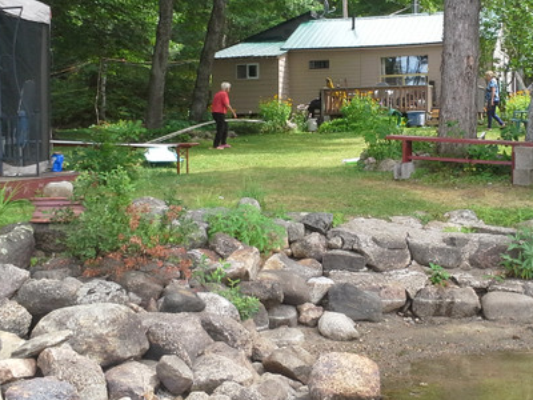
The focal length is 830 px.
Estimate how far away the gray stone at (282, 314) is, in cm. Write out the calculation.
Endpoints: (267, 316), (298, 316)
True size ~ 25.0 cm
Size in pixels = 298 - 267 = 31 px
Distance from the camera = focal length * true size / size in pixels = 830 * 25.0 / 31 = 669.4 cm
